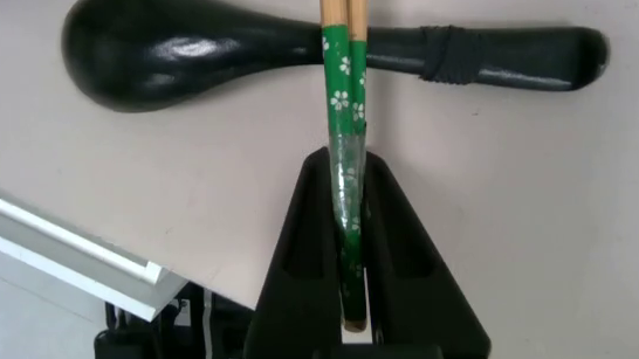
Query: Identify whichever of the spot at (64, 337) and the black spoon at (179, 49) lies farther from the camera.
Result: The spot at (64, 337).
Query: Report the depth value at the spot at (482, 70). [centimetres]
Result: About 12.1 cm.
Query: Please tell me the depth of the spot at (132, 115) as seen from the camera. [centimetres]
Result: About 14.9 cm from the camera.
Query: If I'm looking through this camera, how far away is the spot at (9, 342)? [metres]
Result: It's roughly 1.144 m from the lens.
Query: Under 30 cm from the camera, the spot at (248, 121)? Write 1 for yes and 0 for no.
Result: 1
